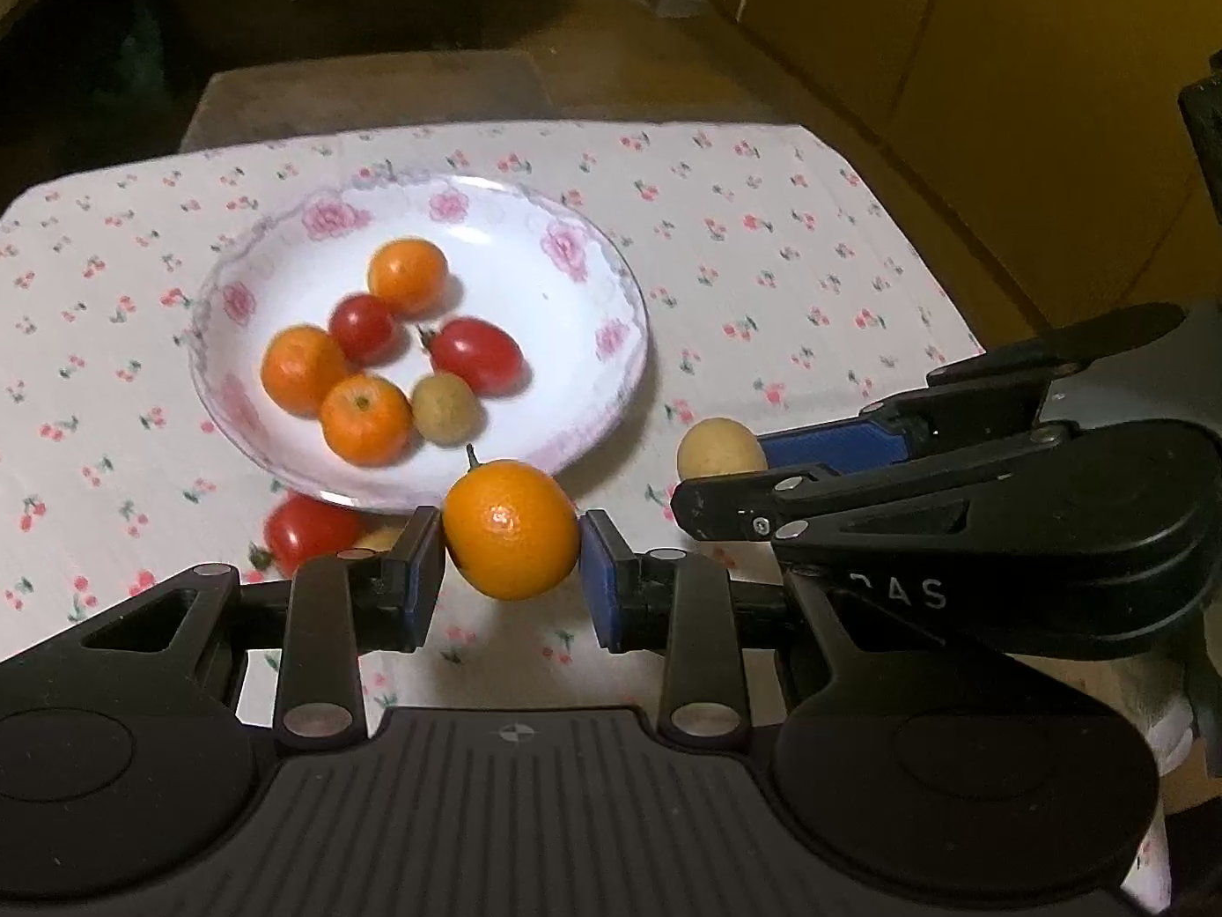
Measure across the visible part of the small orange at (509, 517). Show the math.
Real size ≈ 3.3 cm
Endpoints: (500, 460), (523, 599)
Size in pixels = √((523 - 500)² + (599 - 460)²) = 141 px
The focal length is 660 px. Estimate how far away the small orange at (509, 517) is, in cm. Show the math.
Depth = focal length × real size / size in pixels = 660 × 3.3 / 141 = 15.4 cm
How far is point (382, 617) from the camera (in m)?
0.102
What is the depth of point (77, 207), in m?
0.342
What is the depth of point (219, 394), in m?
0.229
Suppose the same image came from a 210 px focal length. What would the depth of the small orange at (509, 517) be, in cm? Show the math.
Depth = focal length × real size / size in pixels = 210 × 3.3 / 141 = 4.9 cm
